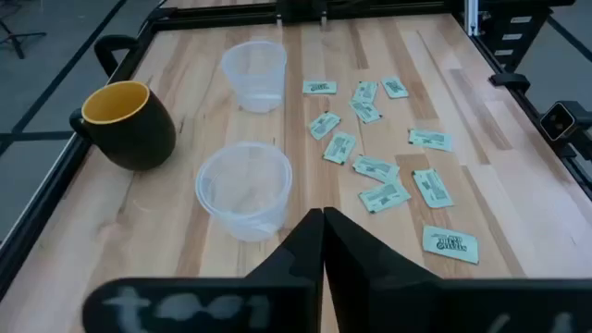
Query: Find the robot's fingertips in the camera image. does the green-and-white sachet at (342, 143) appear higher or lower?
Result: higher
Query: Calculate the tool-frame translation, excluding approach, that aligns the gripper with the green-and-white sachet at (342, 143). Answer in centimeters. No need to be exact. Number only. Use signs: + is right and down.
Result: [+6, +7]
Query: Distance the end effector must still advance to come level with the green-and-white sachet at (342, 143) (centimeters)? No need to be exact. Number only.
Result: 36
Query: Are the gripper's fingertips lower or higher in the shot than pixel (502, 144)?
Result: lower
